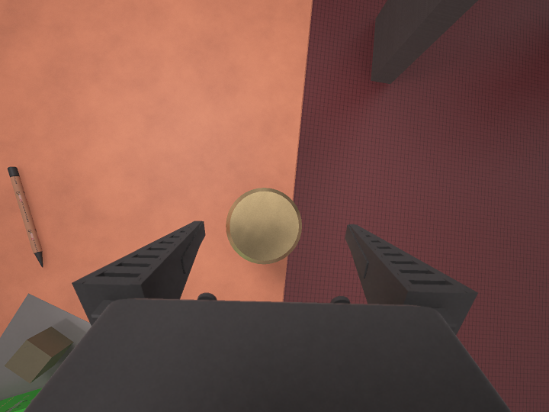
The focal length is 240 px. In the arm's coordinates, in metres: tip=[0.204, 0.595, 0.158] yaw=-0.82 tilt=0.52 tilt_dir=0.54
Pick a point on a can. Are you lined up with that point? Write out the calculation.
Can: pixel (264, 226)
Spot straight below the gripper: (262, 225)
Gap right in the image ≈ 0.002 m
Gap up in the image ≈ -0.001 m
Image right, in the arm's axes = (cos(yaw), sin(yaw)) = (cos(-0.82), sin(-0.82)) = (0.682, -0.731)
Image up, in the arm's axes = (-sin(yaw), cos(yaw)) = (0.731, 0.682)
Move = gap right × image right + gap up × image up = 0.002 × (0.682, -0.731) + (-0.001) × (0.731, 0.682) = (0.001, -0.002) m
New position = tip + move = (0.204, 0.595) + (0.001, -0.002) = (0.205, 0.593) m
Distance to move = √(0.001² + (-0.002)²) = 0.002 m
Lined up (within 0.02 m)? 0.002 < 0.02, so yes
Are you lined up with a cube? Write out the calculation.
Cube: pixel (39, 354)
Spot straight below the gripper: (262, 225)
Gap right in the image ≈ -0.240 m
Gap up in the image ≈ -0.149 m
Image right, in the arm's axes = (cos(yaw), sin(yaw)) = (cos(-0.82), sin(-0.82)) = (0.682, -0.731)
Image up, in the arm's axes = (-sin(yaw), cos(yaw)) = (0.731, 0.682)
Move = gap right × image right + gap up × image up = -0.240 × (0.682, -0.731) + (-0.149) × (0.731, 0.682) = (-0.273, 0.074) m
New position = tip + move = (0.204, 0.595) + (-0.273, 0.074) = (-0.069, 0.669) m
Distance to move = √((-0.273)² + 0.074²) = 0.283 m
Lined up (within 0.02 m)? 0.283 ≥ 0.02, so no
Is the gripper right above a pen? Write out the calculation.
Pen: pixel (26, 213)
Spot straight below the gripper: (262, 225)
Gap right in the image ≈ -0.288 m
Gap up in the image ≈ 0.008 m
Image right, in the arm's axes = (cos(yaw), sin(yaw)) = (cos(-0.82), sin(-0.82)) = (0.682, -0.731)
Image up, in the arm's axes = (-sin(yaw), cos(yaw)) = (0.731, 0.682)
Move = gap right × image right + gap up × image up = -0.288 × (0.682, -0.731) + 0.008 × (0.731, 0.682) = (-0.191, 0.216) m
New position = tip + move = (0.204, 0.595) + (-0.191, 0.216) = (0.013, 0.811) m
Distance to move = √((-0.191)² + 0.216²) = 0.288 m
Lined up (within 0.02 m)? 0.288 ≥ 0.02, so no
